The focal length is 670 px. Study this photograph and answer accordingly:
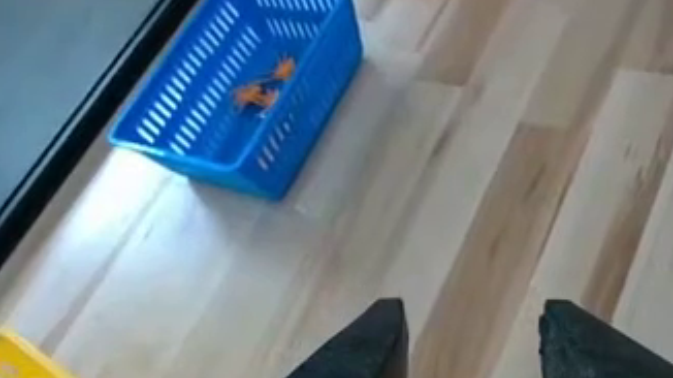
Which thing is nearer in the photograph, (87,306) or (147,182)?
(87,306)

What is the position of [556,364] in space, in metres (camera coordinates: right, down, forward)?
(0.030, 0.024, 0.089)

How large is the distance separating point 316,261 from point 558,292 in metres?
0.14

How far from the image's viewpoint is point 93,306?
1.456 ft

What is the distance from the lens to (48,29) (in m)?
2.52

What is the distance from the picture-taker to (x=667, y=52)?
1.203 ft

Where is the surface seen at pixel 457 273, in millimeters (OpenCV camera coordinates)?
(64, 45, 347)

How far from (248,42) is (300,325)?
8.99 inches

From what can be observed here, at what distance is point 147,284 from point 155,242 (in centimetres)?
3.0

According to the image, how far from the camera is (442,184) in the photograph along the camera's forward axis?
38.2cm

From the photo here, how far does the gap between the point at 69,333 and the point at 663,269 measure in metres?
0.35

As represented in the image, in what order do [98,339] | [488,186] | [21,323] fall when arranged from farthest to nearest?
[21,323] → [98,339] → [488,186]

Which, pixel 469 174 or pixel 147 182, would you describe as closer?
pixel 469 174

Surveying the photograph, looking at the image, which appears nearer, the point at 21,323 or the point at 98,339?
the point at 98,339

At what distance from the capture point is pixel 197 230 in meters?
0.44

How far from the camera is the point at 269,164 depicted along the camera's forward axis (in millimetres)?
403

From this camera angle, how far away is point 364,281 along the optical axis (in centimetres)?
36.8

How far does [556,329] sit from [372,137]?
1.111ft

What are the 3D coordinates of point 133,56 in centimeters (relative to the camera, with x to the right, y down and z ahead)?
(-15.9, -10.4, 55.7)

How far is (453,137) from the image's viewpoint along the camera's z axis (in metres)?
0.40

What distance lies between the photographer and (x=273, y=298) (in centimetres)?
38.8

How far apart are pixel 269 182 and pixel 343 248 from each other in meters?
0.06

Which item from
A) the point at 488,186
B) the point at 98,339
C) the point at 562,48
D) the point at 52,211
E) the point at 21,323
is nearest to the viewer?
the point at 488,186
